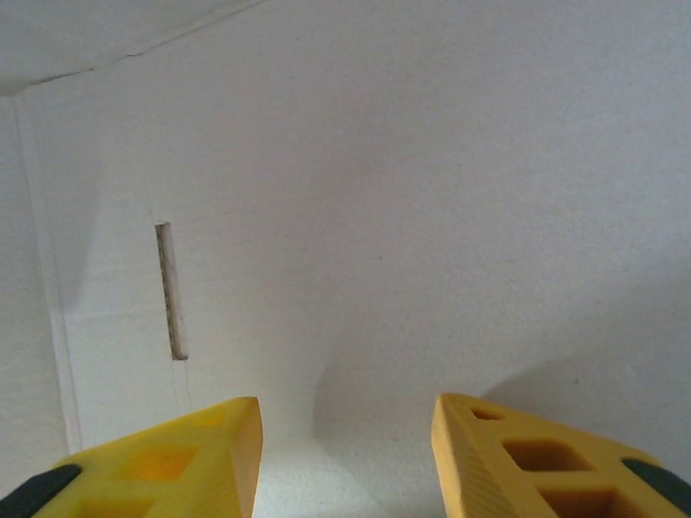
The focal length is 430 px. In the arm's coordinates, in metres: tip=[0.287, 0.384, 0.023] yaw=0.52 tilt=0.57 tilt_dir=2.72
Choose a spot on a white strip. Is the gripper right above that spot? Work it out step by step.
White strip: at (32, 164)
Where the gripper would land: (359, 407)
Error right in the picture ≈ -0.114 m
Error up in the picture ≈ 0.069 m
Picture right, in the arm's axes = (cos(yaw), sin(yaw)) = (cos(0.52), sin(0.52)) = (0.868, 0.497)
Picture up, in the arm's axes = (-sin(yaw), cos(yaw)) = (-0.497, 0.868)
Move = error right × picture right + error up × picture up = -0.114 × (0.868, 0.497) + 0.069 × (-0.497, 0.868) = (-0.133, 0.003) m
Target = tip + move = (0.287, 0.384) + (-0.133, 0.003) = (0.154, 0.387) m
Distance to move = √((-0.133)² + 0.003²) = 0.133 m
Lined up (within 0.02 m)? 0.133 ≥ 0.02, so no
